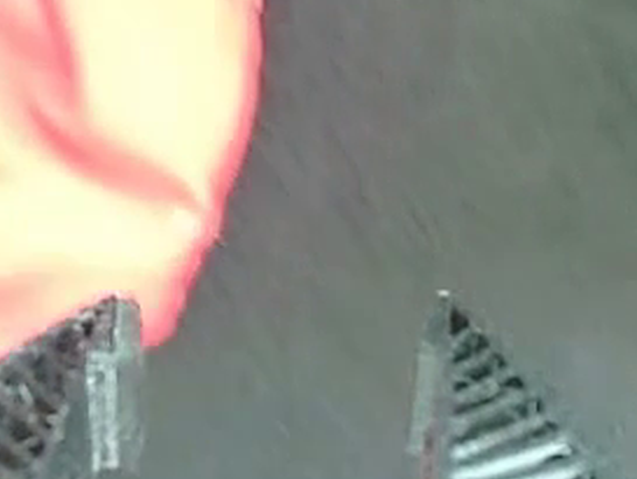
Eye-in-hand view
- Say whether point 197,459 is located less than 33 centimeters from the camera that shot this.
a. No
b. Yes
- b
- From the camera, how far is point 386,50?
a. 13 centimeters
b. 8 centimeters
c. 39 centimeters
d. 23 centimeters
- d
- What's the camera depth reading for point 488,122?
a. 100 centimeters
b. 11 centimeters
c. 48 centimeters
d. 23 centimeters
- d
- please estimate depth for point 215,283
a. 41 centimeters
b. 24 centimeters
- b
- How far from the camera would you say point 528,136 is?
a. 23 centimeters
b. 11 centimeters
- a
- how far is point 528,136 from point 488,122 in real life
a. 1 centimeter
b. 5 centimeters
c. 3 centimeters
d. 2 centimeters
- a
- Checking: how far is point 323,89 from my camera right now?
a. 11 centimeters
b. 23 centimeters
- b
- So is point 26,82 further from the camera than 39 centimeters, would you say?
a. No
b. Yes
- a
